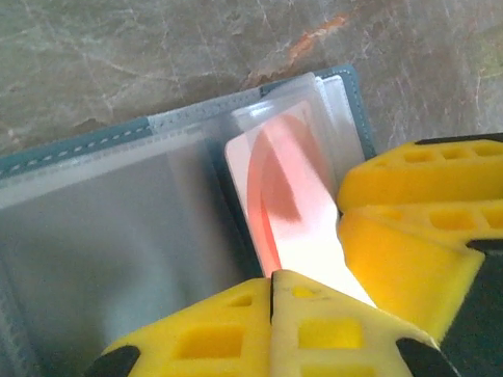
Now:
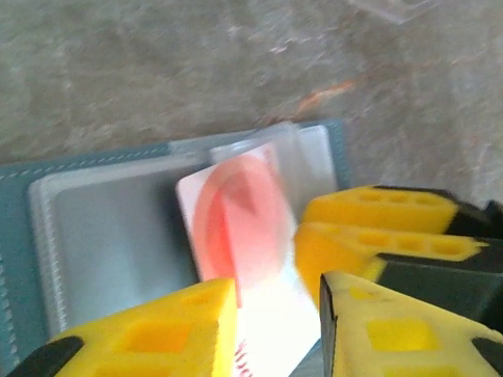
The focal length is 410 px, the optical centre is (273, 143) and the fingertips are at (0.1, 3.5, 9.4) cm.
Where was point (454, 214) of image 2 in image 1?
out of view
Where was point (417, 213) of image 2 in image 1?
[481, 169]
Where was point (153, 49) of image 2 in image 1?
out of view
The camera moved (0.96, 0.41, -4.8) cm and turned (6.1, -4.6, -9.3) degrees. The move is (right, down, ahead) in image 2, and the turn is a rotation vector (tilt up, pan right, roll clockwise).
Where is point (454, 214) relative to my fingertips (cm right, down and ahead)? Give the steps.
Same point in image 1: out of view, so can't triangulate
Estimated depth ≈ 16.7 cm
Right of the camera = (x − centre x) × depth ÷ focal length = (454 − 273) × 16.7 ÷ 410 = 7.4 cm
Down from the camera = (y − centre y) × depth ÷ focal length = (214 − 143) × 16.7 ÷ 410 = 2.9 cm
From the fingertips = (right, down, depth) − fingertips = (7.4, 2.9, 16.7) − (0.1, 3.5, 9.4) = (7.3, -0.6, 7.3) cm
Would the fingertips close on that exact spot? no
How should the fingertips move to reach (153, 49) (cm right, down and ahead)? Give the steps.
Same point in image 1: out of view, so can't triangulate
Estimated depth ≈ 14.6 cm
Right of the camera = (x − centre x) × depth ÷ focal length = (153 − 273) × 14.6 ÷ 410 = -4.3 cm
Down from the camera = (y − centre y) × depth ÷ focal length = (49 − 143) × 14.6 ÷ 410 = -3.3 cm
From the fingertips = (right, down, depth) − fingertips = (-4.3, -3.3, 14.6) − (0.1, 3.5, 9.4) = (-4.4, -6.8, 5.2) cm
Would the fingertips close on that exact spot? no
